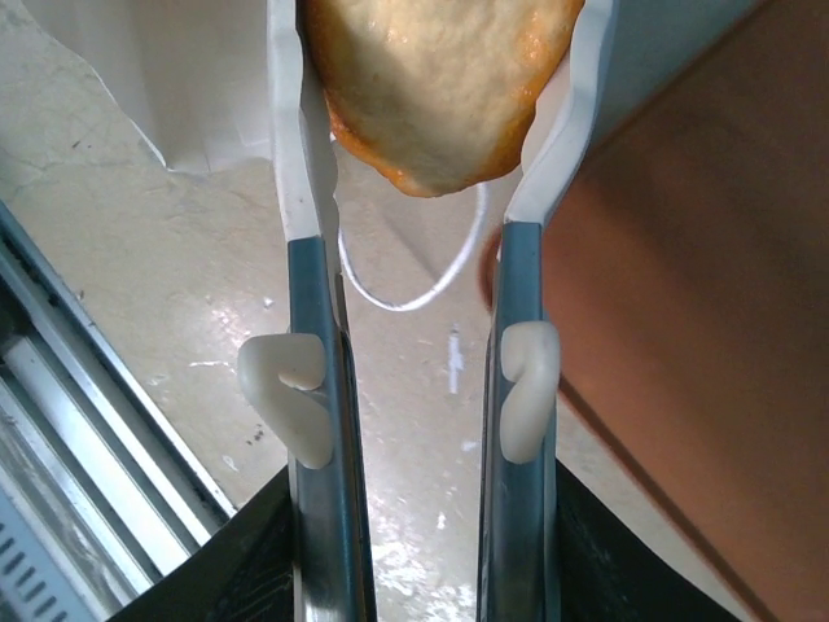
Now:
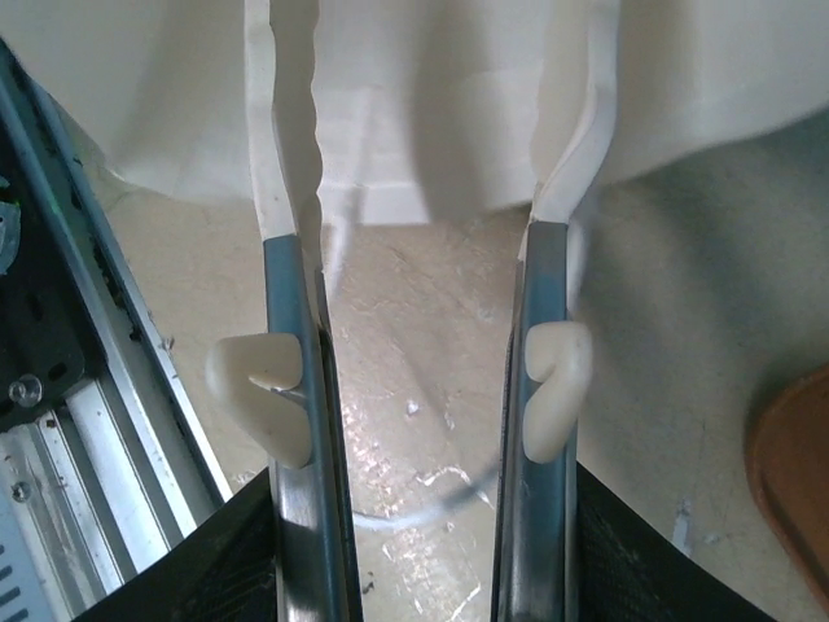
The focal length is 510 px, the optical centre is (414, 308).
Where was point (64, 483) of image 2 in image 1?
[14, 421]
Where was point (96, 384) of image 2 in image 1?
[26, 339]
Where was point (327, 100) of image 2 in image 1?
hidden
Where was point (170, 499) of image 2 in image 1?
[102, 411]
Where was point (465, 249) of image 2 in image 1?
hidden
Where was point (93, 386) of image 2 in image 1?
[24, 342]
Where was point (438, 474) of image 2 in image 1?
hidden
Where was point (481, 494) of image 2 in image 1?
hidden
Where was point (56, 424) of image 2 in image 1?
[1, 380]
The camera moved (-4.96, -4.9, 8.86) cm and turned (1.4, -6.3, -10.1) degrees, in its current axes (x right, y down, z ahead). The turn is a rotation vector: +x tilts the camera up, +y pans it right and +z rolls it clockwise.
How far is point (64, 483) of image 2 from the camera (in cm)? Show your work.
Match in image 1: (14, 421)
Lens distortion: small
Without the rotation = (14, 421) rotated by (-1.4, 6.3, 10.1) degrees = (83, 363)
Disparity in y = 363 - 483 = -120 px
Pixels from centre = 363 - 308 = 55 px
Depth = (focal length · move down - pixels from centre · move ahead) / disparity = (510 · (-4.9) - 55 · 8.86) / (-120) = (-2499 - 487.3) / (-120) = -2986.3 / (-120) = 24.9 cm
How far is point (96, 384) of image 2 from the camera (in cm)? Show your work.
Match in image 1: (26, 339)
Lens distortion: small
Without the rotation = (26, 339) rotated by (-1.4, 6.3, 10.1) degrees = (107, 290)
Disparity in y = 290 - 384 = -94 px
Pixels from centre = 290 - 308 = -18 px
Depth = (focal length · move down - pixels from centre · move ahead) / disparity = (510 · (-4.9) - (-18) · 8.86) / (-94) = (-2499 - (-159.48)) / (-94) = -2339.52 / (-94) = 24.9 cm
